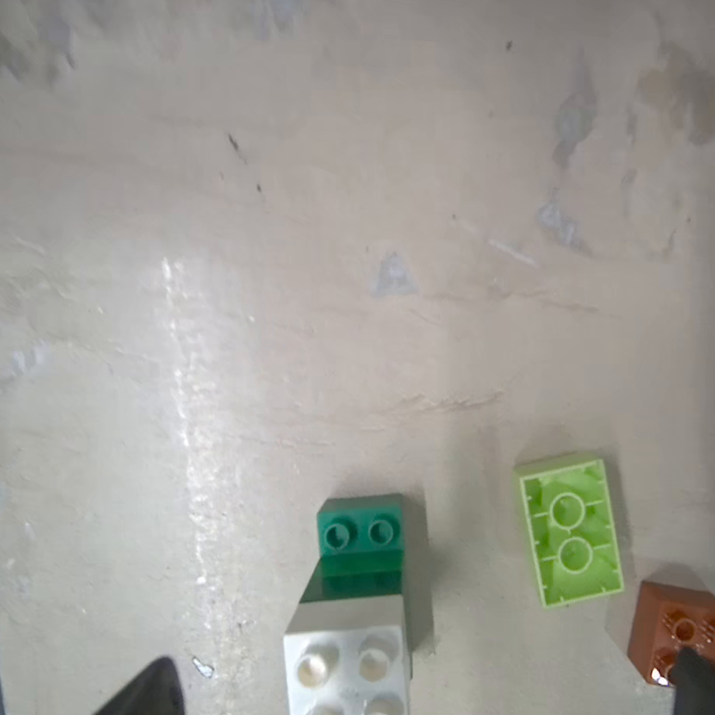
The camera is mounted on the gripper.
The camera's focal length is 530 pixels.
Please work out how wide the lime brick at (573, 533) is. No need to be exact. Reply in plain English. Roughly 3 centimetres.
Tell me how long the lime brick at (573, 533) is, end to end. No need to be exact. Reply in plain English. About 5 centimetres.
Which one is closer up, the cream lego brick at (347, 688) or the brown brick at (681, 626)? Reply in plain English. Should be the cream lego brick.
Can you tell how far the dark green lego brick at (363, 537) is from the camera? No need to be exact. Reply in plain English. Maybe 20 centimetres.
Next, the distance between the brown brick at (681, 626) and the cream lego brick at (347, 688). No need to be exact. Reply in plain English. approx 14 centimetres
